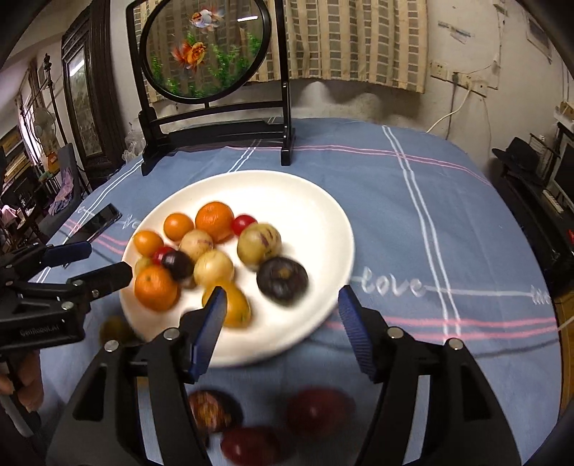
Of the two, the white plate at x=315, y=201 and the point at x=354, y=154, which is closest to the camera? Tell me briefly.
The white plate at x=315, y=201 is closer.

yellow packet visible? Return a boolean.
False

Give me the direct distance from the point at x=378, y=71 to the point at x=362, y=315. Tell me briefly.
Estimated: 88.0 cm.

